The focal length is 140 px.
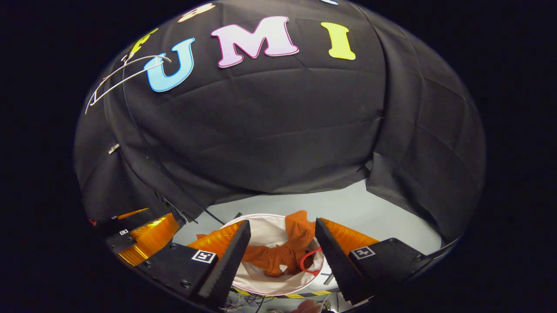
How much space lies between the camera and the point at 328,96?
52.9 centimetres

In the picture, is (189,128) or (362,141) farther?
(362,141)

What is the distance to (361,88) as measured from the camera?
20.34 inches

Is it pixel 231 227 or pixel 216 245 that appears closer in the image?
pixel 216 245

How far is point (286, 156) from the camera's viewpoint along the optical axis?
2.286ft

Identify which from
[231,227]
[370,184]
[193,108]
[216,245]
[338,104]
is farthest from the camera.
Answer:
[370,184]

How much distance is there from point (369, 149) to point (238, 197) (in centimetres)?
104.6

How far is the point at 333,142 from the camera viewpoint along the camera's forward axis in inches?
27.21

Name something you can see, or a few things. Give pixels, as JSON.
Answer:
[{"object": "hanger", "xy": [126, 76]}, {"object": "hamper", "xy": [261, 230]}]

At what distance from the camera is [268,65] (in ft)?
1.37

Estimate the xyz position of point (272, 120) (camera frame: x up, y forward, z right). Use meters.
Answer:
(0.191, 0.566, -0.034)

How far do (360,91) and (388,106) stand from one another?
26.3 centimetres

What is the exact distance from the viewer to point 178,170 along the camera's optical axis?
712 millimetres

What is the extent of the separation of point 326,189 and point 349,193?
0.652 ft

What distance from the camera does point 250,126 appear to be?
571 millimetres

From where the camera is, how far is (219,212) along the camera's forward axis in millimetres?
1007

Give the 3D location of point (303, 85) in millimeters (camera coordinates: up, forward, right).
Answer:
(345, 487, 92)

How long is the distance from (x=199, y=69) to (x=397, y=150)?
1.19 m
